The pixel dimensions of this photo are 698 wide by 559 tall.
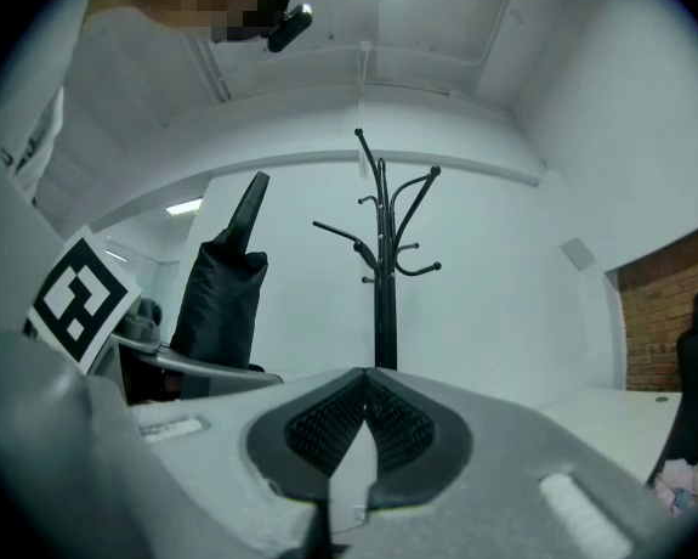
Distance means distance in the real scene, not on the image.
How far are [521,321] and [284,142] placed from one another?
68.84 inches

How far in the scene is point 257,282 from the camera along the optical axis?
17.0 centimetres

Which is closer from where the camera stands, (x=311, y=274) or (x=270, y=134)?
(x=311, y=274)

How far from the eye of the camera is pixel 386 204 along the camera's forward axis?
493mm

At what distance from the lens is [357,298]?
29.72 inches

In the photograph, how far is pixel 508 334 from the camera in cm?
65.2

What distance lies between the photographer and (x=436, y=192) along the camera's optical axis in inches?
35.36

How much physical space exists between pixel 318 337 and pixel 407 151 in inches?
44.51

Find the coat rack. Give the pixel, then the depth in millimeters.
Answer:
[385, 269], 439 millimeters

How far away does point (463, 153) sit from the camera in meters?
0.907

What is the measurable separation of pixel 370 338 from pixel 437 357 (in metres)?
0.290

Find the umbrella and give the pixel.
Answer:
(225,293)

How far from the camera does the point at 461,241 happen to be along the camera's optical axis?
2.642 ft

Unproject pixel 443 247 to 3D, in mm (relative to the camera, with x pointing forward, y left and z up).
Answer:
(805, -454, 154)

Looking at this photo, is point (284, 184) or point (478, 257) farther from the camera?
point (284, 184)

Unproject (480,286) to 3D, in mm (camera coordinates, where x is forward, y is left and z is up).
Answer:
(733, -608, -36)

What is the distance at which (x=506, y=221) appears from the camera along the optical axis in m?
0.814

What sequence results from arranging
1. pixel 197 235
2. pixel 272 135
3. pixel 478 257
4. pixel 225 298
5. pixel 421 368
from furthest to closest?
pixel 272 135, pixel 197 235, pixel 478 257, pixel 421 368, pixel 225 298

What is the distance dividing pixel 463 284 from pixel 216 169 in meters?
1.734
